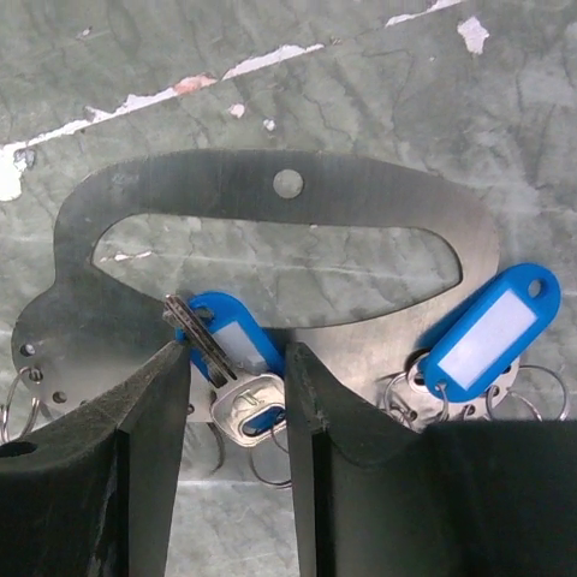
To place the silver key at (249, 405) at the blue tag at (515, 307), would a person move it down or up in the picture? Return JSON.
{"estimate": "up"}
If the blue tag were picked up and set down at the silver key, which way would it have moved across the image: left or right? Return JSON.
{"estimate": "left"}
